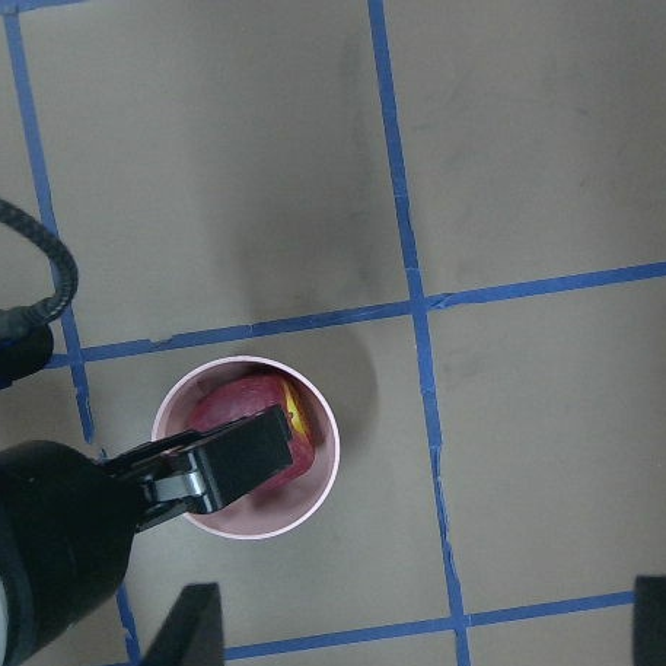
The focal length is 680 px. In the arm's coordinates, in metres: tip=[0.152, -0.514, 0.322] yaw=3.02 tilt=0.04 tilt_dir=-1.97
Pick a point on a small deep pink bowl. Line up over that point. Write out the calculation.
Small deep pink bowl: at (261, 516)
Spot straight below the gripper: (389, 405)
Offset right in the picture ≈ -0.087 m
Offset up in the picture ≈ -0.066 m
Picture right, in the arm's axes = (cos(yaw), sin(yaw)) = (cos(3.02), sin(3.02)) = (-0.993, 0.121)
Picture up, in the arm's axes = (-sin(yaw), cos(yaw)) = (-0.121, -0.993)
Move = offset right * picture right + offset up * picture up = -0.087 * (-0.993, 0.121) + (-0.066) * (-0.121, -0.993) = (0.094, 0.055) m
New position = tip + move = (0.152, -0.514) + (0.094, 0.055) = (0.246, -0.459) m
Length of the move = sqrt(0.094^2 + 0.055^2) = 0.109 m
Lined up before the move (within 0.02 m)? 0.109 >= 0.02, so no
